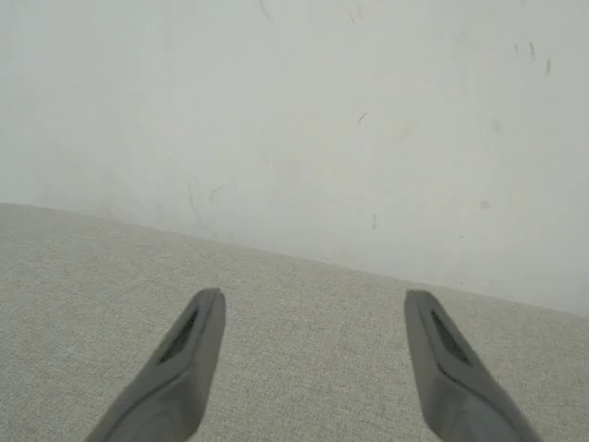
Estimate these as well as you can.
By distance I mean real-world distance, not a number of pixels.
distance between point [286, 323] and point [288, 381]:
2.5 in
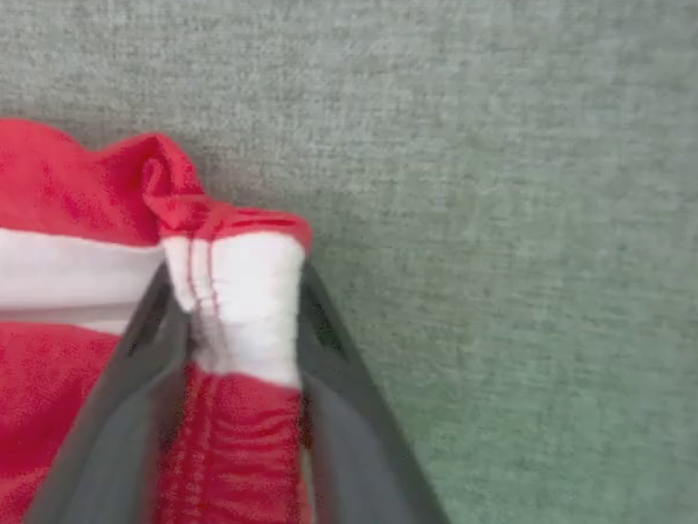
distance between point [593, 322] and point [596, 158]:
1.0 in
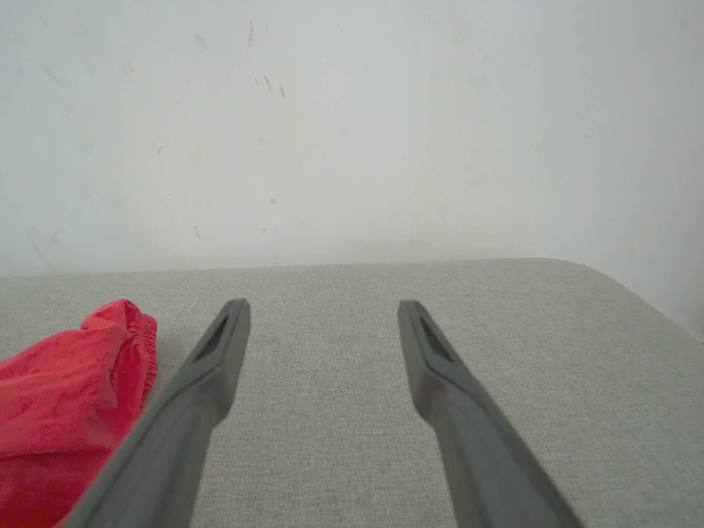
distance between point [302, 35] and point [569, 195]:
18.5 in
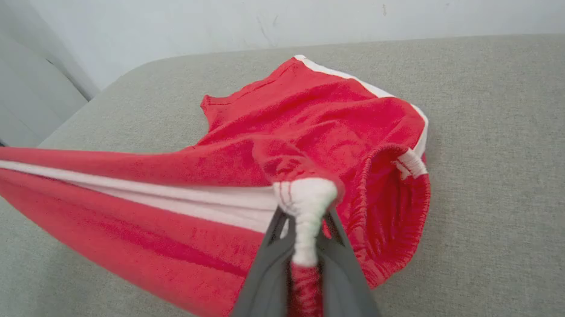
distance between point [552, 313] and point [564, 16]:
20.3 in
